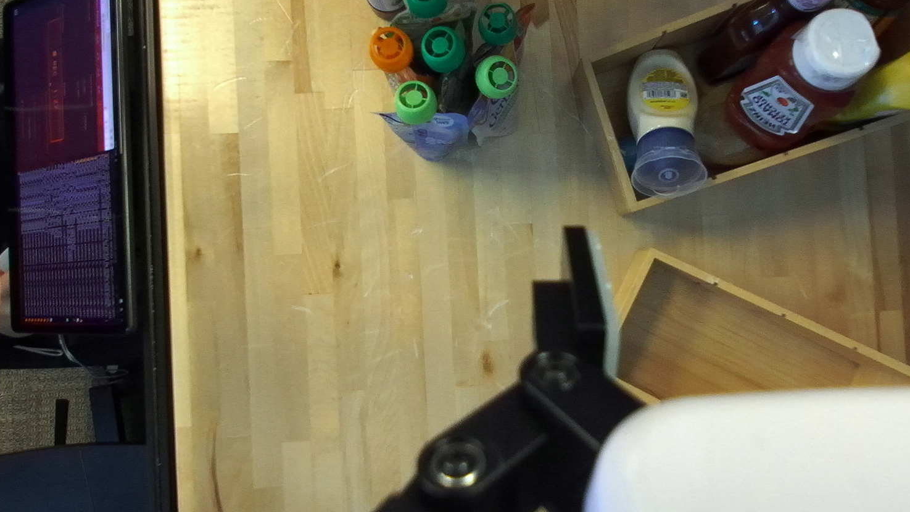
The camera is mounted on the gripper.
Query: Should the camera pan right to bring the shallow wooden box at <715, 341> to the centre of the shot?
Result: yes
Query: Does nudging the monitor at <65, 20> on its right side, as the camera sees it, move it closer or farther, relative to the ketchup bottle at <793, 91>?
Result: farther
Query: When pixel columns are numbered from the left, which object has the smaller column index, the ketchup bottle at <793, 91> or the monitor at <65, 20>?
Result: the monitor
